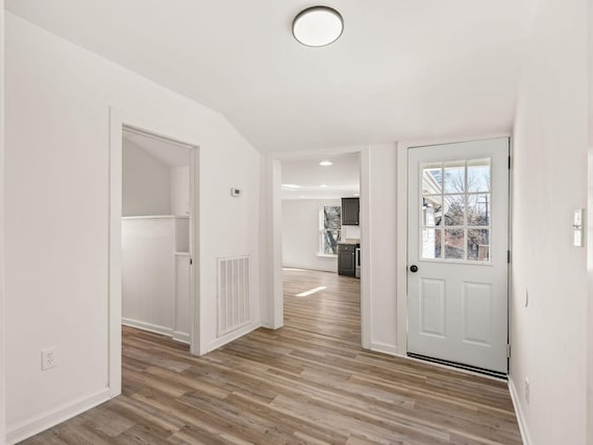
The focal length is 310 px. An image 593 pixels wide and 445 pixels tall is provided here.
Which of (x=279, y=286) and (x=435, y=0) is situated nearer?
(x=435, y=0)

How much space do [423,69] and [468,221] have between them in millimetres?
1361

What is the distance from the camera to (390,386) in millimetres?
2436

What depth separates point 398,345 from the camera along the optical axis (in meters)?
3.02

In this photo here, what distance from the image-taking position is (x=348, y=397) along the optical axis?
227cm

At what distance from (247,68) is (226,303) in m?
2.29

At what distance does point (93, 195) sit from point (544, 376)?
9.04 feet

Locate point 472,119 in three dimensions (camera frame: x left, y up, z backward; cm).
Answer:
(-146, 85, -255)

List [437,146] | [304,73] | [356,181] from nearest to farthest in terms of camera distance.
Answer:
[304,73] < [437,146] < [356,181]

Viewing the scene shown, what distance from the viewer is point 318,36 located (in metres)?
1.90

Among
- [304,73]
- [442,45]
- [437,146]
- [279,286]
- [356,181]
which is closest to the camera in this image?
[442,45]

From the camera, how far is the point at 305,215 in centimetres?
921

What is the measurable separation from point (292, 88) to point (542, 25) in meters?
1.66

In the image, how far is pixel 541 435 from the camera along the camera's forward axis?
1.46 metres

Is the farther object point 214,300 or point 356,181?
point 356,181

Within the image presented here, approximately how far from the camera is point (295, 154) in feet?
11.8

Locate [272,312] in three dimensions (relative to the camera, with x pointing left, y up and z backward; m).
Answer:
(0.29, -1.09, -3.72)

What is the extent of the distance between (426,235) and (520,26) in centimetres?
170

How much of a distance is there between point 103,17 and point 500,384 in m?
3.84

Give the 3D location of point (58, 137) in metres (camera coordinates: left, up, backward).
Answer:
(1.49, 0.54, -1.91)

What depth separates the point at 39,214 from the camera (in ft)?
6.00

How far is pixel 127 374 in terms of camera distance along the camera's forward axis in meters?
2.56

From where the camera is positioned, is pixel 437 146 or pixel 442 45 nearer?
pixel 442 45
